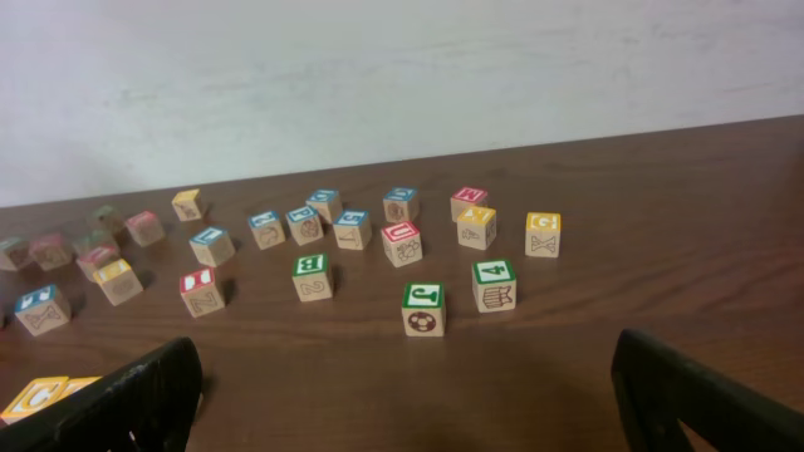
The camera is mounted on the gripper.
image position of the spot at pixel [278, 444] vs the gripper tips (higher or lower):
lower
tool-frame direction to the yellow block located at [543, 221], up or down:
down
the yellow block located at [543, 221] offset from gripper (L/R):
right by 13.3 cm
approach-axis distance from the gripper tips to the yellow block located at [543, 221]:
27.3 cm
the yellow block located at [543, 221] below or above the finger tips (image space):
above
